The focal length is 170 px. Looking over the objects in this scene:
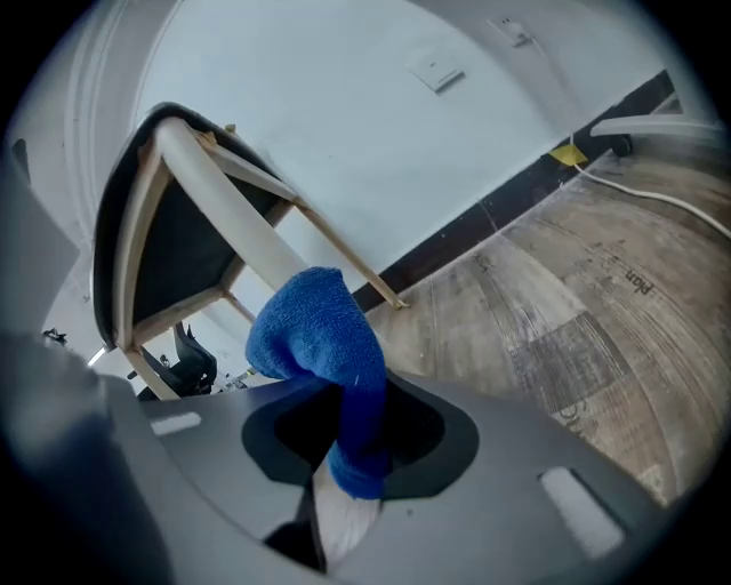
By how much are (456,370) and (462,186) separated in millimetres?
370

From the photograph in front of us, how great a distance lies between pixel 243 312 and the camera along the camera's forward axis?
0.445 meters

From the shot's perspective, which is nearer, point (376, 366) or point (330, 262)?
point (376, 366)

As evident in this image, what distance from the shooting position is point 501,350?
0.556 feet

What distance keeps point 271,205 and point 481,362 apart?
487 millimetres

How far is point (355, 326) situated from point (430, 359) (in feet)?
0.698

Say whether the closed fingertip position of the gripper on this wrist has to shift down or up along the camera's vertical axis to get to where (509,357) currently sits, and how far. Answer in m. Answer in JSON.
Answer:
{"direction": "down", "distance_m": 0.025}

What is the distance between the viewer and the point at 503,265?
0.265m

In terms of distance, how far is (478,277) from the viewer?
0.986 feet

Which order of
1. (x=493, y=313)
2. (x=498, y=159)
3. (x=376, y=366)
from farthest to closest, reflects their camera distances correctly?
(x=498, y=159), (x=493, y=313), (x=376, y=366)

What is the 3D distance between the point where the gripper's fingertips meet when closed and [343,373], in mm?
26

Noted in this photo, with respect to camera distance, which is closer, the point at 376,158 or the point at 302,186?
the point at 376,158

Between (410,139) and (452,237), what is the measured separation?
0.799 feet

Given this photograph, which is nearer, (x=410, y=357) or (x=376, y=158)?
(x=410, y=357)

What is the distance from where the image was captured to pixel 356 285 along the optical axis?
21.11 inches

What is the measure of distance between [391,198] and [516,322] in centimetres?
35.7

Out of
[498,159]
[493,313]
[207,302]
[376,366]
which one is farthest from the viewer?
[207,302]

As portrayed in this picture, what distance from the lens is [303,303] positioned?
0.291 ft

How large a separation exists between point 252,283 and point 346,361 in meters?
0.789

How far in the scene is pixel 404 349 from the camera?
312mm

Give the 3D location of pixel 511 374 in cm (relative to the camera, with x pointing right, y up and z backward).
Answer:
(15.6, -9.2, -14.1)

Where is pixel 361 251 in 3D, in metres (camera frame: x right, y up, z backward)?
(-0.011, 0.103, -0.477)

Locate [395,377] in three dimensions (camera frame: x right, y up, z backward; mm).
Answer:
(16, -48, -87)

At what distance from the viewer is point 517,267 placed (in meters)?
0.233

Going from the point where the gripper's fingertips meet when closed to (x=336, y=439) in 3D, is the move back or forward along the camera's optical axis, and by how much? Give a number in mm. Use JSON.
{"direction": "back", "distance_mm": 24}

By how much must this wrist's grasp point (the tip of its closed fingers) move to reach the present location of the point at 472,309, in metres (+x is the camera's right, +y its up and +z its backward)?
(0.183, 0.019, -0.151)

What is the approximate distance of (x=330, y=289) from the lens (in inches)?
3.63
